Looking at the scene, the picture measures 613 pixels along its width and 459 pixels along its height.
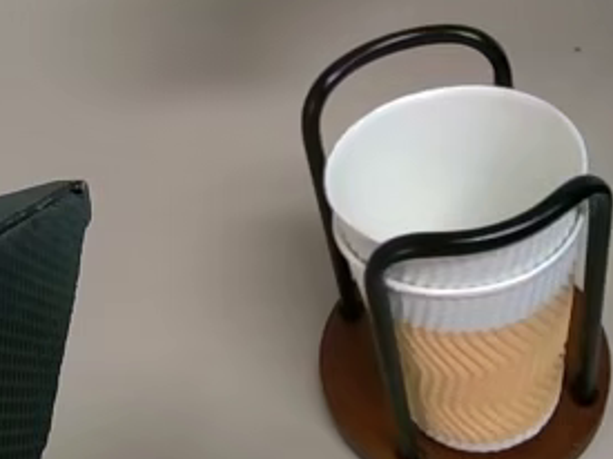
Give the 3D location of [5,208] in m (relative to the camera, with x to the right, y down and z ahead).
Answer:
(-0.029, -0.002, 0.085)

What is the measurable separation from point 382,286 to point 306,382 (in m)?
0.11

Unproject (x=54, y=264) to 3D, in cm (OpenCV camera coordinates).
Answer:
(-2.6, 0.4, 9.1)

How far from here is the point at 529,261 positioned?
8.92 inches

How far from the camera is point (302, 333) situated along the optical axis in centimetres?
34.7

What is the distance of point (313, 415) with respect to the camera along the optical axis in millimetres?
326

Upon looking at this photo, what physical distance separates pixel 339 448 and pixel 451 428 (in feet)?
0.16

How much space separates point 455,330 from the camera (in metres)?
0.24

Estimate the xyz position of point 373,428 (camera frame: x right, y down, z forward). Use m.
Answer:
(0.023, 0.068, 0.309)

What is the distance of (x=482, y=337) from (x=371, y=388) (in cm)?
8.3

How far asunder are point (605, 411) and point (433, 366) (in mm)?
83

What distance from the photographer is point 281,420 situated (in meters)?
0.33

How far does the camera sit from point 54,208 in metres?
0.09

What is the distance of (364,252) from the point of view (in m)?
0.24

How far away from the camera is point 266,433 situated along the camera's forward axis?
1.063ft

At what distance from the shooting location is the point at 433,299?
0.770 feet
